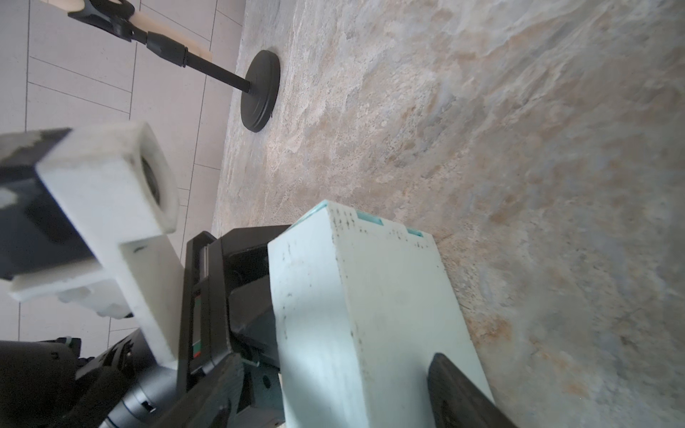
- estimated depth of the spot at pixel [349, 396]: 75 mm
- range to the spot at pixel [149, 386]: 114 mm
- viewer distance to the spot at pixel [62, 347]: 117 mm
